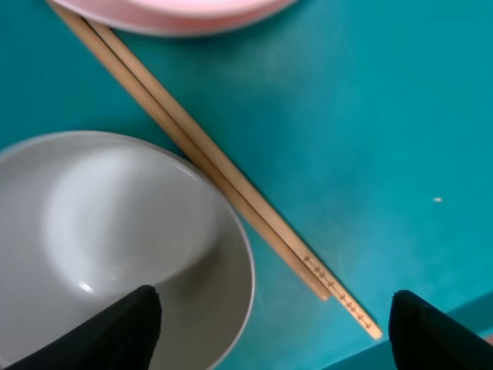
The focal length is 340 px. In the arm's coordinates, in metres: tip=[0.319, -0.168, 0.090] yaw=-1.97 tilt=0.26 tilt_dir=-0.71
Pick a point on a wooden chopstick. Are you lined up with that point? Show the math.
Wooden chopstick: at (226, 175)
Going straight down, the gripper lands at: (261, 214)
Gap right in the picture: about -0.018 m
Gap up in the picture: about 0.022 m
Picture right, in the arm's axes = (cos(yaw), sin(yaw)) = (cos(-1.97), sin(-1.97)) = (-0.389, -0.921)
Picture up, in the arm's axes = (-sin(yaw), cos(yaw)) = (0.921, -0.389)
Move = gap right * picture right + gap up * picture up = -0.018 * (-0.389, -0.921) + 0.022 * (0.921, -0.389) = (0.027, 0.008) m
Target = tip + move = (0.319, -0.168) + (0.027, 0.008) = (0.346, -0.160) m
Distance to move = sqrt(0.027^2 + 0.008^2) = 0.028 m
Lined up (within 0.02 m)? 0.028 >= 0.02, so no
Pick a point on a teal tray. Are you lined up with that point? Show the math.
Teal tray: at (394, 112)
Going straight down, the gripper lands at: (261, 214)
Gap right in the picture: about 0.070 m
Gap up in the picture: about 0.055 m
Picture right, in the arm's axes = (cos(yaw), sin(yaw)) = (cos(-1.97), sin(-1.97)) = (-0.389, -0.921)
Picture up, in the arm's axes = (-sin(yaw), cos(yaw)) = (0.921, -0.389)
Move = gap right * picture right + gap up * picture up = 0.070 * (-0.389, -0.921) + 0.055 * (0.921, -0.389) = (0.023, -0.086) m
Target = tip + move = (0.319, -0.168) + (0.023, -0.086) = (0.342, -0.254) m
Distance to move = sqrt(0.023^2 + (-0.086)^2) = 0.089 m
Lined up (within 0.02 m)? 0.089 >= 0.02, so no
